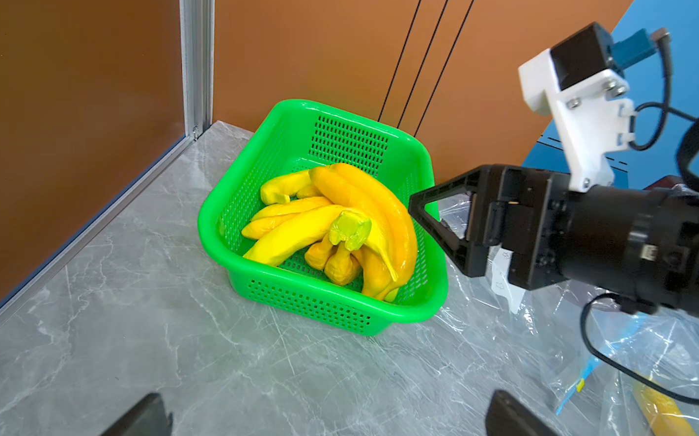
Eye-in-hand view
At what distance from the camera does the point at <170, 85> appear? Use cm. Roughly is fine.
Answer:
53 centimetres
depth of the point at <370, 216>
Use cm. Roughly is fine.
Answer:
36 centimetres
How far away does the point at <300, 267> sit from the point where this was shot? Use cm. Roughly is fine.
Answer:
42 centimetres
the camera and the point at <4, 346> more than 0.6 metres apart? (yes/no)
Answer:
No
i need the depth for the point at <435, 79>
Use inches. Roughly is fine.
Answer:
22 inches
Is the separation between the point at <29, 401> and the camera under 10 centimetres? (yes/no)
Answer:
No
